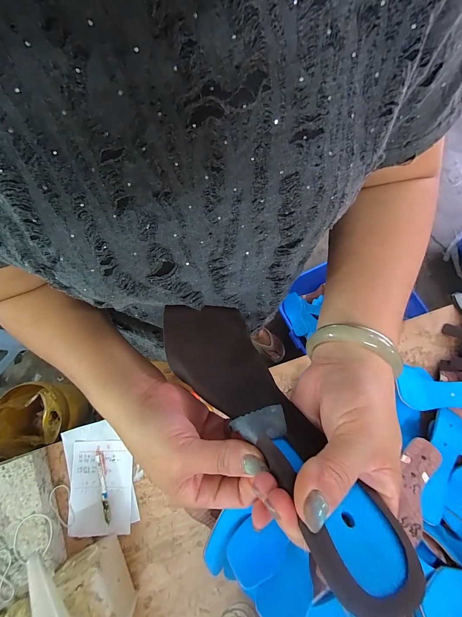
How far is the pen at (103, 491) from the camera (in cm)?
56.1
